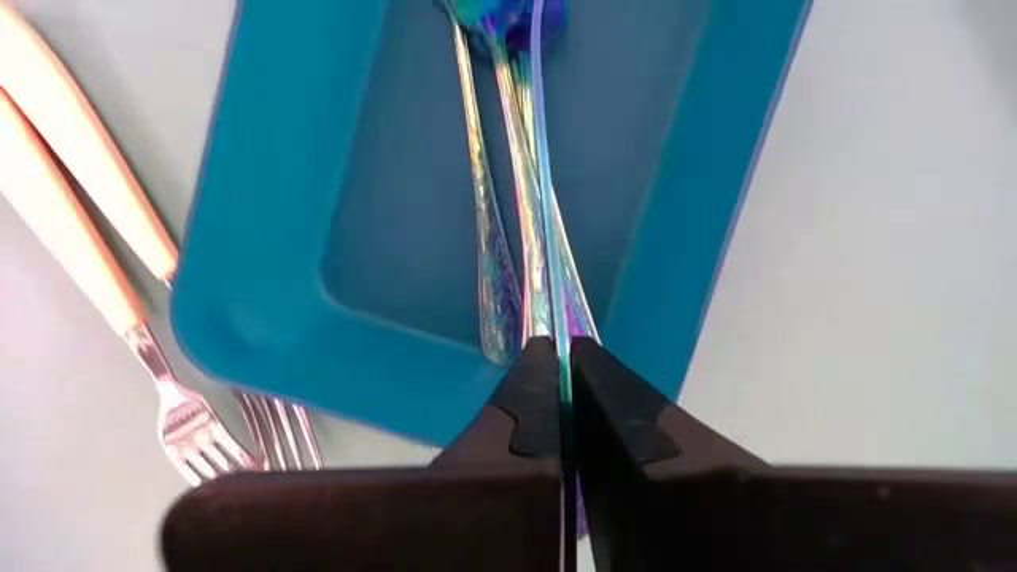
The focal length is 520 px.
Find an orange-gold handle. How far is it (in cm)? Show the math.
Pixel: (37, 191)
Opposite edges: (34, 229), (78, 202)
Span in the image = √((78 − 34)² + (229 − 202)²) = 52 px
Physical span ≈ 1.8 cm
Depth = focal length × physical span ÷ span in the image = 520 × 1.8 ÷ 52 = 18.0 cm
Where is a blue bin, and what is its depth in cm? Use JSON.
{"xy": [326, 291], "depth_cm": 19.3}
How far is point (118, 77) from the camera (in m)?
0.19
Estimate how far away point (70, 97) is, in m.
0.18
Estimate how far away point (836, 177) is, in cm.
18.1
